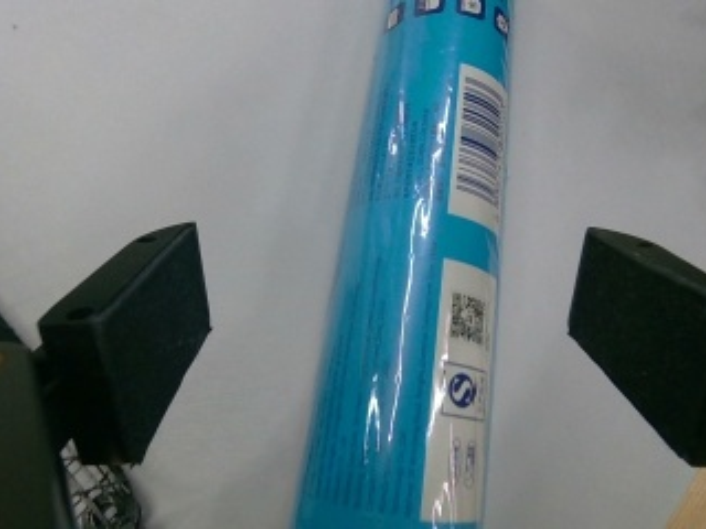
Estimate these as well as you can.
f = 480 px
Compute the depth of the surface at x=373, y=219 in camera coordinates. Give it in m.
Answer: 0.160 meters or so.
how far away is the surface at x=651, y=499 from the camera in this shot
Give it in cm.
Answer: The camera is 18.2 centimeters from the surface at x=651, y=499.
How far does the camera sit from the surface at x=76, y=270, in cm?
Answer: About 20.4 centimeters.
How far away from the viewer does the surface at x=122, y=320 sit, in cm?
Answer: Roughly 7.2 centimeters from the viewpoint.
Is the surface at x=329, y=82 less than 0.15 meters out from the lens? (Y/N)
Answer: N
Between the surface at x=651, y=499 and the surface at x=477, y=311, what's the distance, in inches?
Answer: 4.4 inches or so.
